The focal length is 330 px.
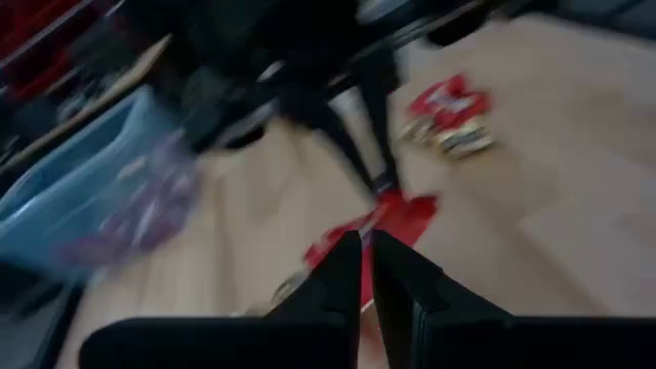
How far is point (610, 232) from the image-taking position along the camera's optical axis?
0.695 feet

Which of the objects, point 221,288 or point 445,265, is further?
point 221,288

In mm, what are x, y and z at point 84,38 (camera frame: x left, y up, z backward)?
(1990, 1208, -2659)

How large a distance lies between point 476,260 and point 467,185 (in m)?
0.073

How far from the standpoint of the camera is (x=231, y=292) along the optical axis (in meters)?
0.344

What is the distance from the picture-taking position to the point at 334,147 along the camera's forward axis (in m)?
0.175

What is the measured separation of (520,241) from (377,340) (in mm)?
125

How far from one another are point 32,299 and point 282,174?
9.812 feet

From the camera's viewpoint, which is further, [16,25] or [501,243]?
[16,25]

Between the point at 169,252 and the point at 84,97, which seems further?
the point at 84,97

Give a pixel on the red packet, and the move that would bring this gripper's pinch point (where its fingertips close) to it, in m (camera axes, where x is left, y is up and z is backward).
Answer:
(402, 213), offset (-0.028, 0.005, -0.066)

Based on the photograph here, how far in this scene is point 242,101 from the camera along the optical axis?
7.20 inches

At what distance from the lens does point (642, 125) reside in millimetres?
247

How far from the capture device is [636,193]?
0.220m

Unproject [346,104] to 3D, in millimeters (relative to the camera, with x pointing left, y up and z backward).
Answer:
(-24, 116, -464)

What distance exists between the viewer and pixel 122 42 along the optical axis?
8.812ft

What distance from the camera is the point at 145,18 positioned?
286.5 cm

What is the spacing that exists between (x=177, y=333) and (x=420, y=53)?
0.494 meters
